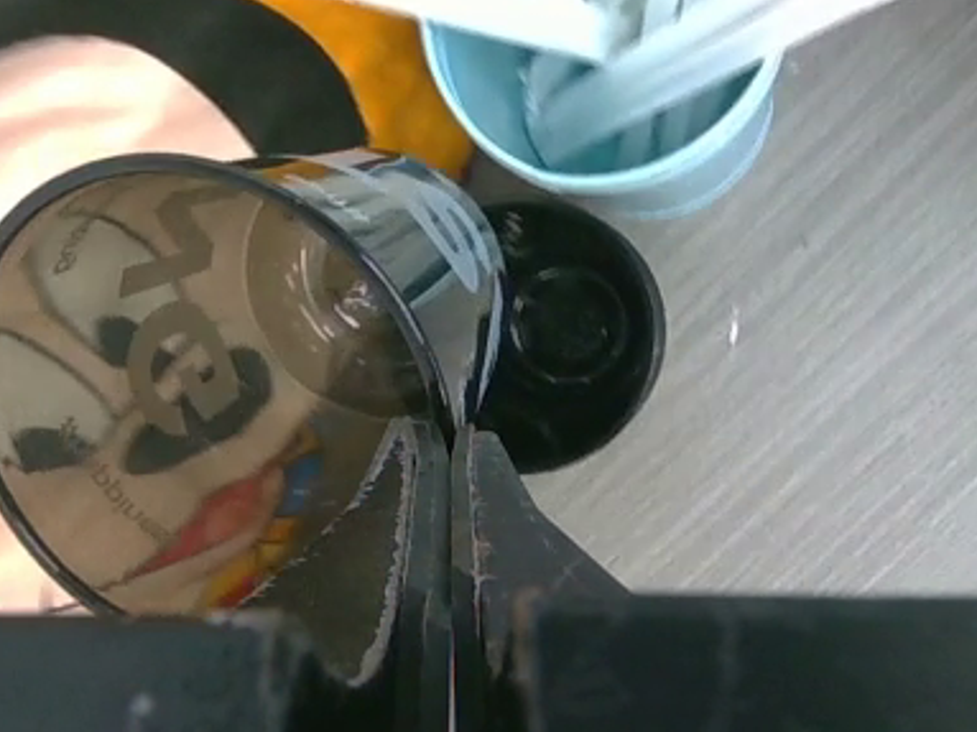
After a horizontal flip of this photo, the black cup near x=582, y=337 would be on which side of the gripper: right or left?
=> left
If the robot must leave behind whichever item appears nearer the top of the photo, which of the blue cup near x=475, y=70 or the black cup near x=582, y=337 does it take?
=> the black cup
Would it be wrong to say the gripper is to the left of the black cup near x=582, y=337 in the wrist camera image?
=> no
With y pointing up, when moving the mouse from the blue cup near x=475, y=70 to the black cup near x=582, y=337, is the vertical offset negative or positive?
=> negative
